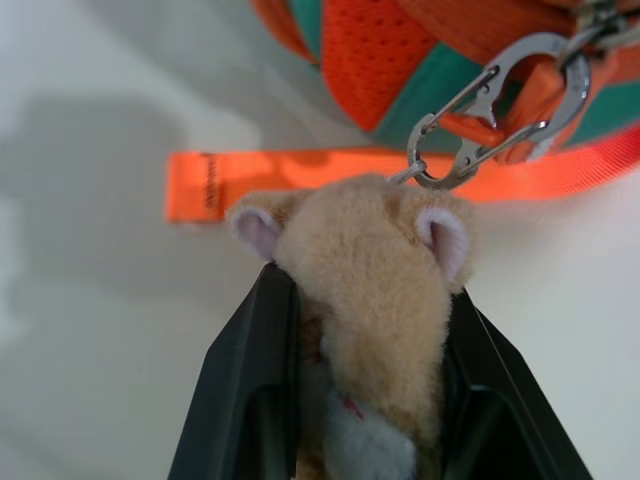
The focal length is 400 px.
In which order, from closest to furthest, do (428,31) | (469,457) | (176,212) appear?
1. (469,457)
2. (428,31)
3. (176,212)

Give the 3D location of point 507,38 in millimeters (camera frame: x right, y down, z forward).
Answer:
(35, -38, 72)

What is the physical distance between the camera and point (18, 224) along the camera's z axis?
0.139 m

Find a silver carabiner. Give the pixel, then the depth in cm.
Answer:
[500, 115], 7.9 cm

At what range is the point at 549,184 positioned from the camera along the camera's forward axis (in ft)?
0.431

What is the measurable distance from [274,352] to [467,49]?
69mm

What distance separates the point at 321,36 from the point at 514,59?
0.053 meters

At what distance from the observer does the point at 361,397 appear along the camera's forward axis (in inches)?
2.41

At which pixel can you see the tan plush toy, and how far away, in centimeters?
(375,300), 6.4 centimeters

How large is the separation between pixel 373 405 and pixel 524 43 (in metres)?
0.067

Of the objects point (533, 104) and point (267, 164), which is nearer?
point (533, 104)

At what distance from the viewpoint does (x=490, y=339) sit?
6.5cm

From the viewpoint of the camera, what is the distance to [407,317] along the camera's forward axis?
0.206 ft

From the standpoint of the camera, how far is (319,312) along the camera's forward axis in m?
0.068

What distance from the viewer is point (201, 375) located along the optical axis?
0.062 meters

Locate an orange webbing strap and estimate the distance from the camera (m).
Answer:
(301, 175), 0.136 m

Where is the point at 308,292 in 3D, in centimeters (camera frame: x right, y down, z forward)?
(-0.2, 0.9, 7.1)

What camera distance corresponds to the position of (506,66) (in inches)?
2.83

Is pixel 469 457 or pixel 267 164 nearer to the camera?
pixel 469 457

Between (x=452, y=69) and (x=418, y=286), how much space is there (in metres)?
0.052
